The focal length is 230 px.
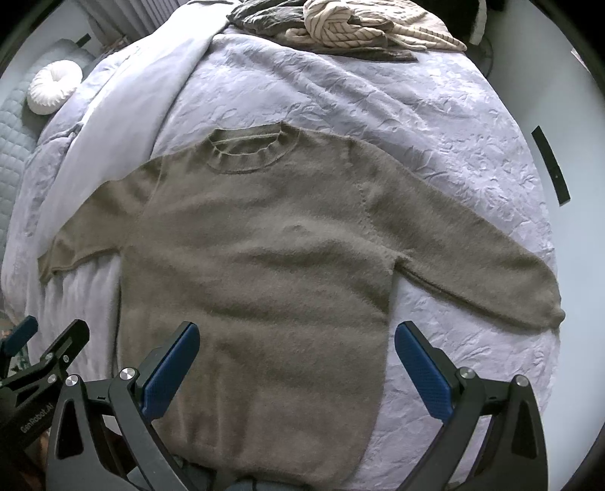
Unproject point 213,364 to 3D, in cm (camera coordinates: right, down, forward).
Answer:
(-11.0, 14.1, 26.6)

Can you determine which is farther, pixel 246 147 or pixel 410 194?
pixel 246 147

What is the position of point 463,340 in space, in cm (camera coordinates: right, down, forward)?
(21.8, 11.1, 23.3)

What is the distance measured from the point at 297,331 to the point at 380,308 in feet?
0.338

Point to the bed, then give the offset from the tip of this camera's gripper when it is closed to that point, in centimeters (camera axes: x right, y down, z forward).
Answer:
(434, 125), offset (22.9, -25.8, 16.5)

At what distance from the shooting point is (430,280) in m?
0.264

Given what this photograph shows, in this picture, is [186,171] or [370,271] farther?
[186,171]

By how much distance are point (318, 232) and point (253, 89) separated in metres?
0.309

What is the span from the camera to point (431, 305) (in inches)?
10.15

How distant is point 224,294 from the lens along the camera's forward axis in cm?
28.6

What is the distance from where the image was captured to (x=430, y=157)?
286 mm

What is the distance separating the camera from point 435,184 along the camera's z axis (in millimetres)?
285

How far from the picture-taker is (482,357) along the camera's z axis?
8.59 inches

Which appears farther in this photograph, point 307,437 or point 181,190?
point 181,190

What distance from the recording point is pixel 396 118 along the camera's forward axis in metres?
0.297

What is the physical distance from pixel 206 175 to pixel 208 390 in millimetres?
315

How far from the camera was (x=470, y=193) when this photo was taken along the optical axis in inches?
10.54

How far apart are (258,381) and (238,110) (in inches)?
16.95
